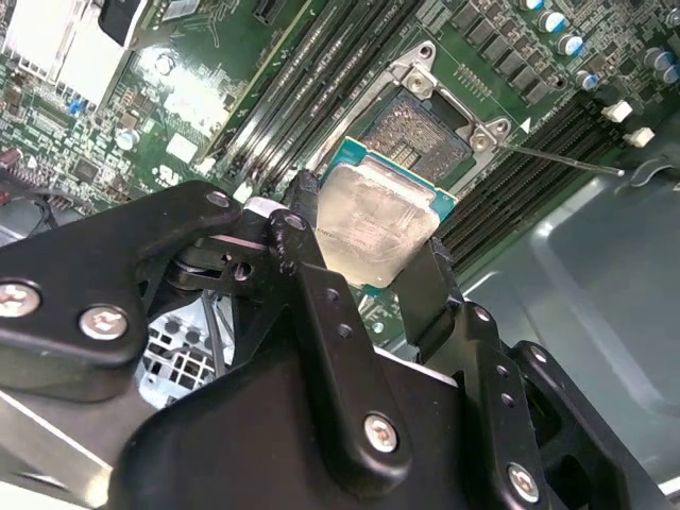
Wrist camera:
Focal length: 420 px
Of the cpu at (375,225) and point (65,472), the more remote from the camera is the cpu at (375,225).
